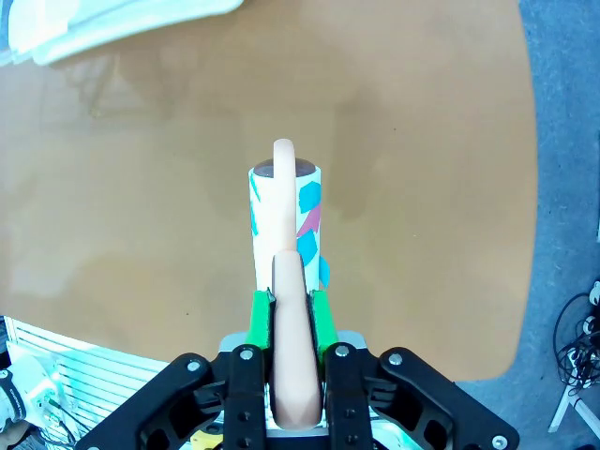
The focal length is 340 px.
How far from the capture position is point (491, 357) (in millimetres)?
400

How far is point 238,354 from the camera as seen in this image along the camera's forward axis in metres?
0.107

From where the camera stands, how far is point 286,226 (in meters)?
0.189

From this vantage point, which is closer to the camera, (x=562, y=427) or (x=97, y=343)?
(x=97, y=343)

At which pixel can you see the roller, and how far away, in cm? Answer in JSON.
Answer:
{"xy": [286, 211], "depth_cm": 18.6}

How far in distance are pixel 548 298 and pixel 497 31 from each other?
114.9cm

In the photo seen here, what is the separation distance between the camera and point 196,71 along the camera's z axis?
410 millimetres

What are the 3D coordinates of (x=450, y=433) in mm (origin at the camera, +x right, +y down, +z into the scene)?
(41, 55, 75)

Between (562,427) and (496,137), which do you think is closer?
(496,137)

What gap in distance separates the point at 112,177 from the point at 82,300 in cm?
21.8

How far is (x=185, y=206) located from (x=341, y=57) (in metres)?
0.279

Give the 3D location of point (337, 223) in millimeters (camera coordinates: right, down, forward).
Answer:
(44, -10, 408)

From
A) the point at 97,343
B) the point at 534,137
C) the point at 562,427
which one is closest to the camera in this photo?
the point at 534,137

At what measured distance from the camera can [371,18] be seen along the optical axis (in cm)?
36.8

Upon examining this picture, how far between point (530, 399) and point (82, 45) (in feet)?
6.188

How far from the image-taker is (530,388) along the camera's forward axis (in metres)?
1.123

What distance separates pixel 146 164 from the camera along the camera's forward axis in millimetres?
436

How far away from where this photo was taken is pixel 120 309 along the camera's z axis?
1.548ft
